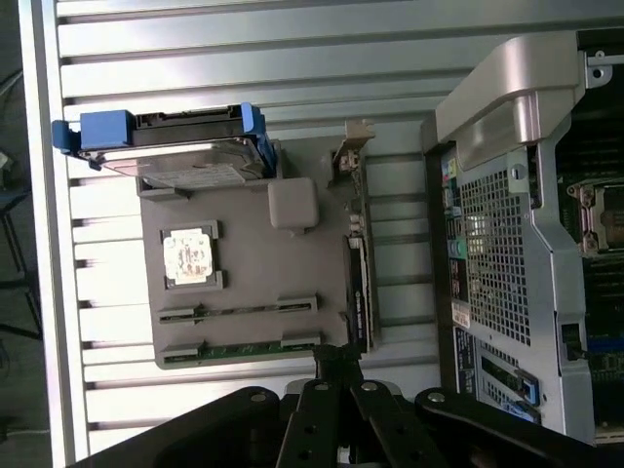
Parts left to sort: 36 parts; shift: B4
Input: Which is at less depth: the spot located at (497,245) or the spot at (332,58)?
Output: the spot located at (497,245)
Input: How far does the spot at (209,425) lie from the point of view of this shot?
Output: around 8.7 cm
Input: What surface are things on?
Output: A slatted metal table
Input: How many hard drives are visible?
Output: One
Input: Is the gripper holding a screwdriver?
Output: No, there is no screwdriver in the gripper.
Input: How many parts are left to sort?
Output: 36 parts
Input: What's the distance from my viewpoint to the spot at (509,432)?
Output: around 8.5 cm
